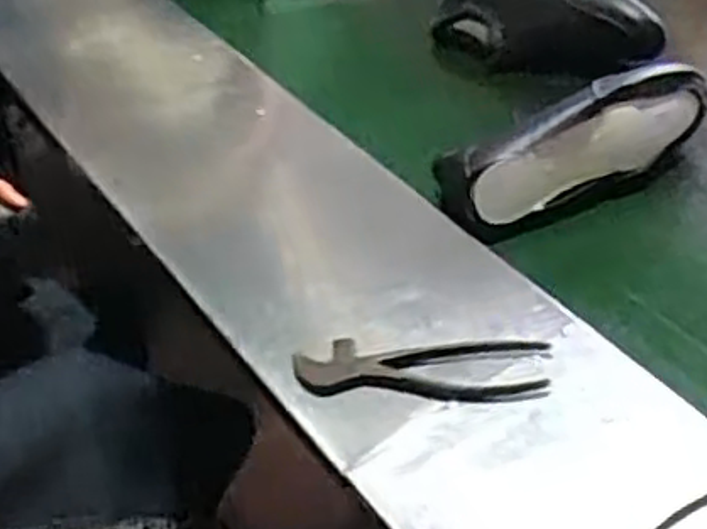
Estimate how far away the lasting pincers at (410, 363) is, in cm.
77.3
